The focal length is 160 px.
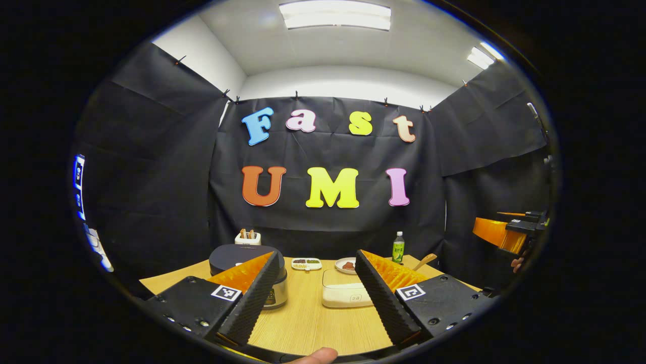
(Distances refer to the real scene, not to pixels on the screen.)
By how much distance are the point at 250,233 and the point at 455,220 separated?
1.204 m

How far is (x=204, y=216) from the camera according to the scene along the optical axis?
33.63 inches

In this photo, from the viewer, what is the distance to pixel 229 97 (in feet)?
3.280

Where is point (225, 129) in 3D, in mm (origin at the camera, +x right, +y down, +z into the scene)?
(-733, -477, 1012)

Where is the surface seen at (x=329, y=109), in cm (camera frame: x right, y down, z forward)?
(5.9, -64.2, 109.4)

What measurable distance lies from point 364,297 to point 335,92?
161.5cm

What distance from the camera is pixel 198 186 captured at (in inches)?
32.56

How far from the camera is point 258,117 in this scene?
3.493ft

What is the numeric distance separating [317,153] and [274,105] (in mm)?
592

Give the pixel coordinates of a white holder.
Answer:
(247, 236)

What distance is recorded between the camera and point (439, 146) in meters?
0.936

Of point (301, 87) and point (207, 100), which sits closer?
point (207, 100)

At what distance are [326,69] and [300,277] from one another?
2.229 metres

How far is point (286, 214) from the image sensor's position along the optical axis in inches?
37.12

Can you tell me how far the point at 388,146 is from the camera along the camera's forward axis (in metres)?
1.033

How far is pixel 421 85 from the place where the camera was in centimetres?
125.9

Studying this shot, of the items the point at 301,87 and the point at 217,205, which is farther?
the point at 301,87

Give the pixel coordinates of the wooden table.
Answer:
[303, 323]

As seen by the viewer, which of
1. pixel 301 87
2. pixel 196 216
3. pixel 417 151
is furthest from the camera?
pixel 301 87

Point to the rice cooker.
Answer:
(232, 255)
